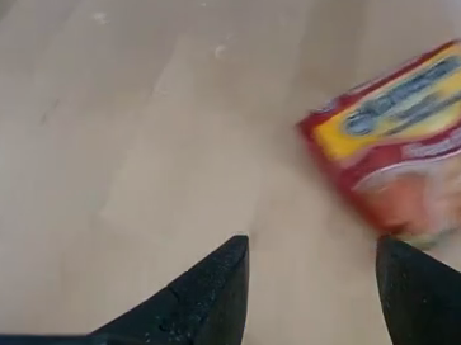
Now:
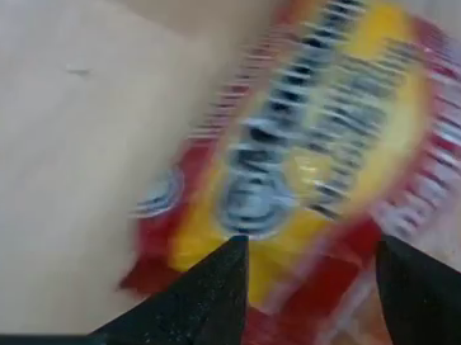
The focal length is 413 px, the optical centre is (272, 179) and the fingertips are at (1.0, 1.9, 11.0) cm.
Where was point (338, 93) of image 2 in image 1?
[420, 104]
